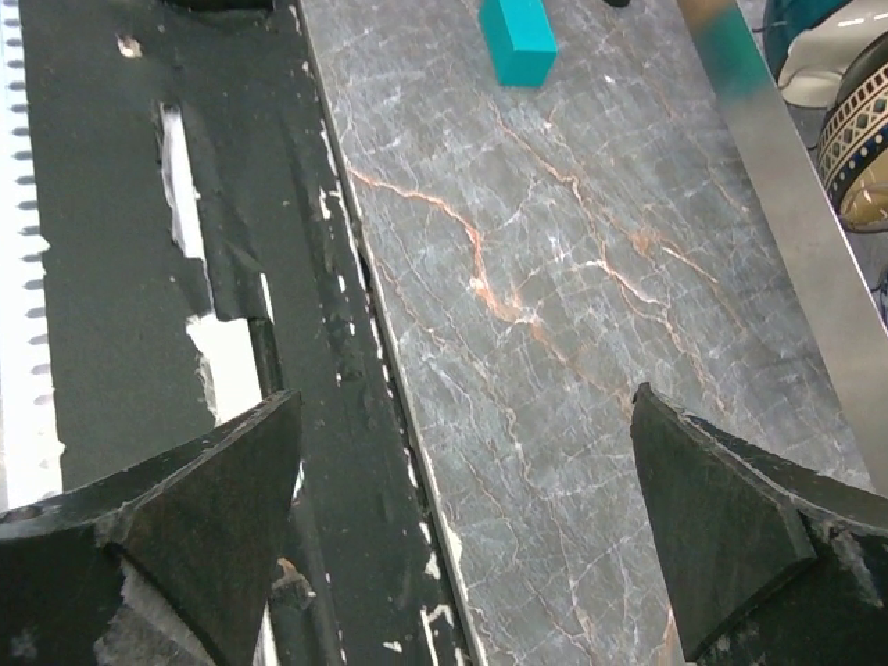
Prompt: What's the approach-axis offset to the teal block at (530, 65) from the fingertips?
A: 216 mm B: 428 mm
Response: A

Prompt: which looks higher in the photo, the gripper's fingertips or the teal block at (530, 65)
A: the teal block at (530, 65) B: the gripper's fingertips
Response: A

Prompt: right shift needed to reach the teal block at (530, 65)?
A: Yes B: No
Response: A

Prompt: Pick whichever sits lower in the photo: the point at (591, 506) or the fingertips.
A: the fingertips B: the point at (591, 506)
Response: B

